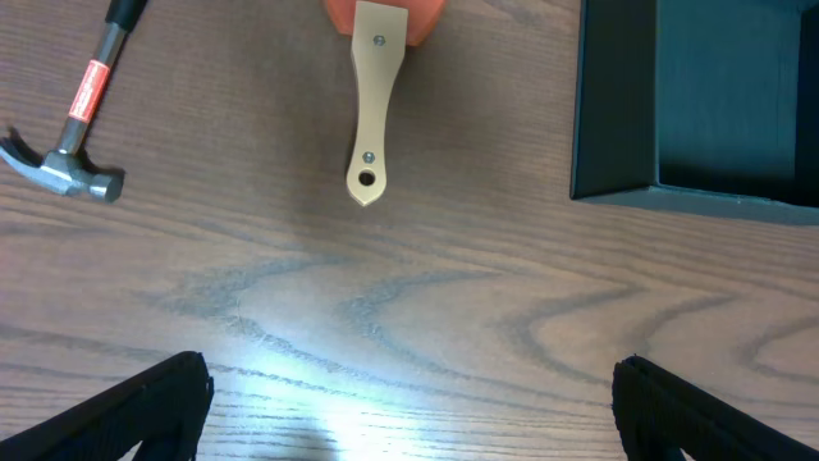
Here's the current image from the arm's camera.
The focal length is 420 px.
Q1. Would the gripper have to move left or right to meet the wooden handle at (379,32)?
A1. left

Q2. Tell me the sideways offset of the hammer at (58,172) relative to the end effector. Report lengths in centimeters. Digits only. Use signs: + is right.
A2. -19.7

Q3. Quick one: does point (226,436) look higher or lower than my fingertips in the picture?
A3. lower

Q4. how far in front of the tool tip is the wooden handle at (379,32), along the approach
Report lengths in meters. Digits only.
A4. 0.222

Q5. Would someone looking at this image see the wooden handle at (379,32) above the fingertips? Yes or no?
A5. yes

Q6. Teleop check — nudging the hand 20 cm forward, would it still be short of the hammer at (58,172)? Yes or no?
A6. no

